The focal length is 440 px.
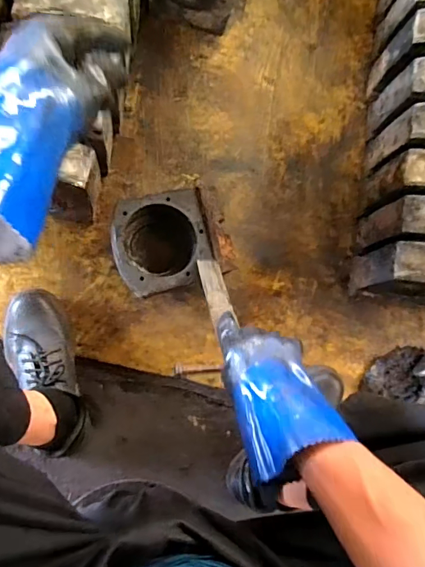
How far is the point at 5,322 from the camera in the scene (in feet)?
2.342

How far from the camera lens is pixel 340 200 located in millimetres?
865

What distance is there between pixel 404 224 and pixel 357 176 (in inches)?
8.73

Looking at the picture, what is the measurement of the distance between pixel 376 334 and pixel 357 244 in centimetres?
17.6

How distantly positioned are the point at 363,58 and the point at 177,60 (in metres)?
0.375

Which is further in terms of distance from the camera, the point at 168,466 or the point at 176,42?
the point at 176,42

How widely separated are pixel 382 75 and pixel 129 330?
655 mm

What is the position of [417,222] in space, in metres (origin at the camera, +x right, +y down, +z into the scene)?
(0.314, -0.092, 0.686)

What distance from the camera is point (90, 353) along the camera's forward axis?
0.754 meters

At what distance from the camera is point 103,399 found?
0.747 meters

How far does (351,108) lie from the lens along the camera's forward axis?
89.3cm

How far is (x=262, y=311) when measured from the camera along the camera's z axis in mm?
808

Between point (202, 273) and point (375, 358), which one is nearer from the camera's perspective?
point (202, 273)

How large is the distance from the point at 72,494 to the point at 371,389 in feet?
1.837

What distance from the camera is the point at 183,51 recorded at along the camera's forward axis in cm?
85.3

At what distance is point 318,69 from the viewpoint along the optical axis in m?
0.896

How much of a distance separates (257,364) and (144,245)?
36.1cm

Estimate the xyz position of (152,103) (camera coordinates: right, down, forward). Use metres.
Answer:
(-0.113, -0.335, 0.829)

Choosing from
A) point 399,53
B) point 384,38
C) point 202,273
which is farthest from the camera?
point 384,38

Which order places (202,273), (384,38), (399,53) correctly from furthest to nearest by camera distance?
1. (384,38)
2. (399,53)
3. (202,273)

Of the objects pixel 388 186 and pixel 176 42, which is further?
pixel 176 42

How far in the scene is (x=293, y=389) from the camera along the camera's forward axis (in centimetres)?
46.1

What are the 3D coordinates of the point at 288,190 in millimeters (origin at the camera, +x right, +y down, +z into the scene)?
(143, -175, 848)
